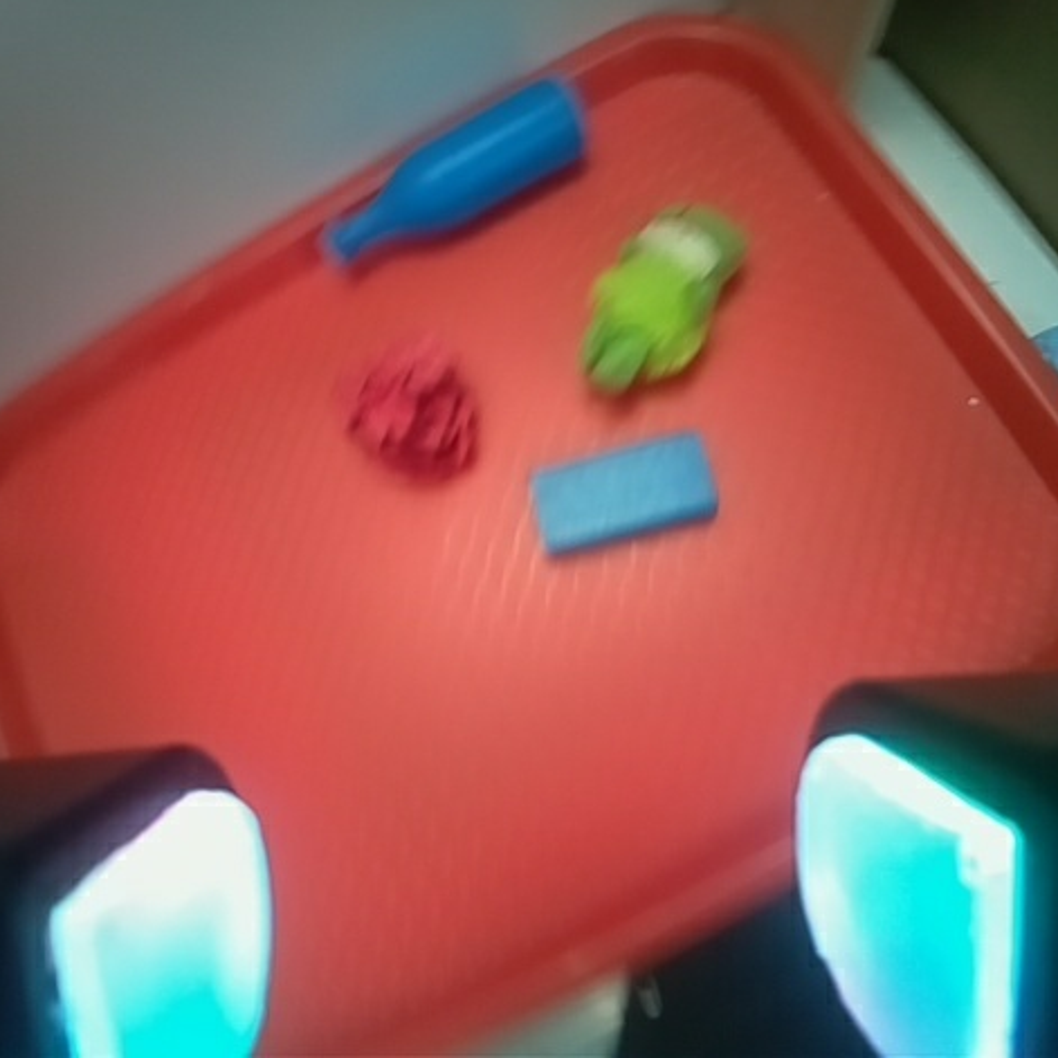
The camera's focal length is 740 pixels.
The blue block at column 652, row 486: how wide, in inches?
Something like 1.2 inches.
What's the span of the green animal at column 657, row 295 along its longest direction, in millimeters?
close to 73 millimeters
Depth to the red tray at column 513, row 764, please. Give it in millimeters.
The red tray at column 513, row 764 sits about 261 millimeters away.
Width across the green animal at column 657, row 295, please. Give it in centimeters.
4.1 centimeters wide.
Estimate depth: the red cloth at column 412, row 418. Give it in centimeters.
The red cloth at column 412, row 418 sits about 26.0 centimeters away.
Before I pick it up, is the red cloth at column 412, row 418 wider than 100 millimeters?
no
